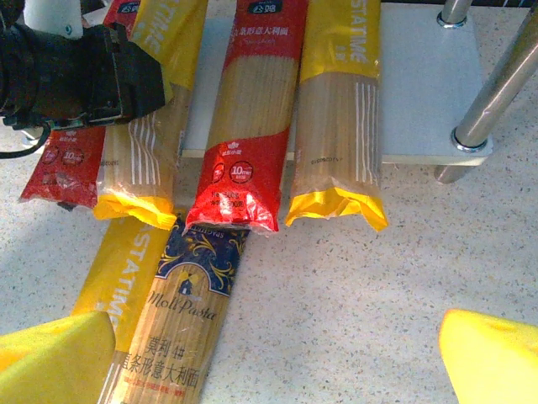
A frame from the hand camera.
**Suppose the yellow pack located at (337, 138) and the red pack located at (238, 194) trade spots. Would the yellow pack located at (337, 138) then be the one farther left in the image?**
yes

**Sweeping the gripper from the image's left edge toward its right edge, which object does it meet first, the yellow pack located at (337, 138) or the red pack located at (238, 194)?**
the red pack

